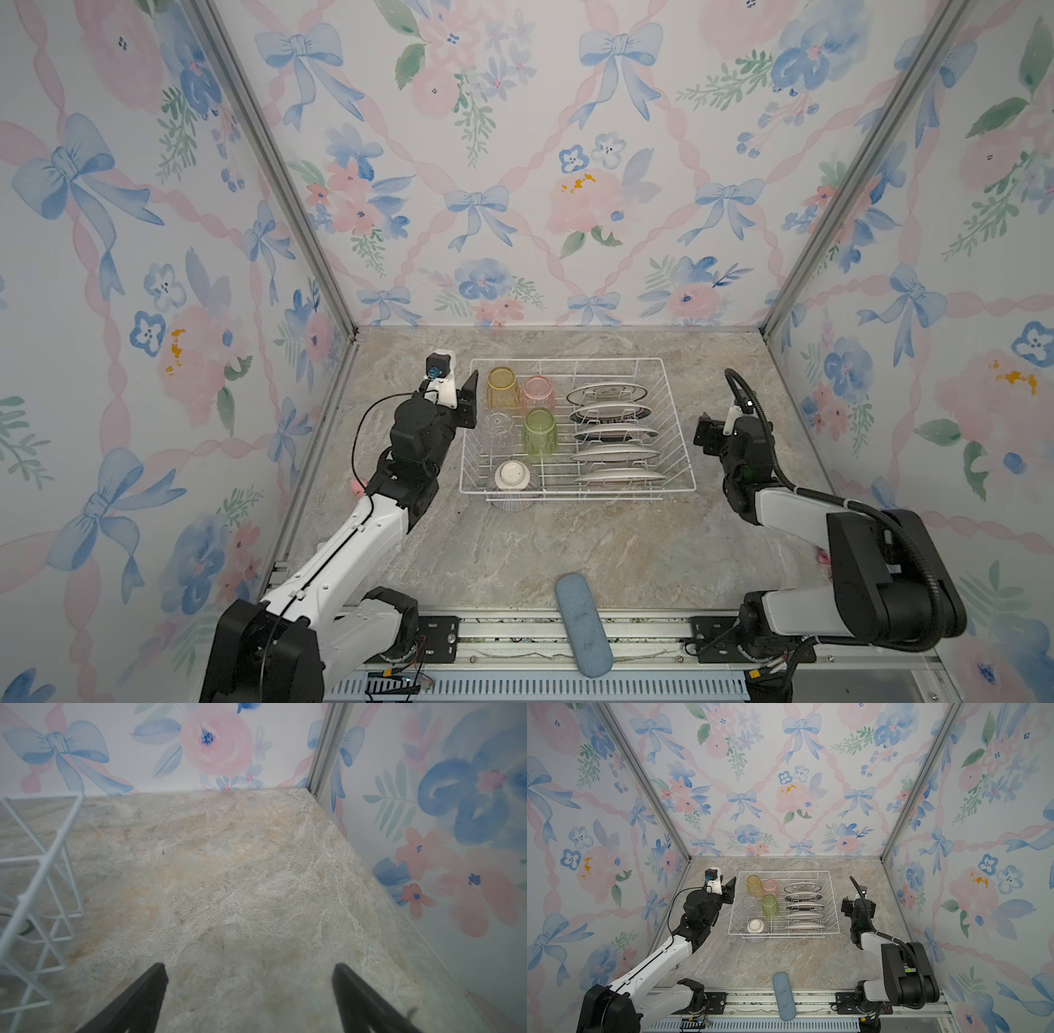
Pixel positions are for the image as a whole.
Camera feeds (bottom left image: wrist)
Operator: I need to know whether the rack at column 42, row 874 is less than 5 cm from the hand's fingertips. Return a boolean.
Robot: False
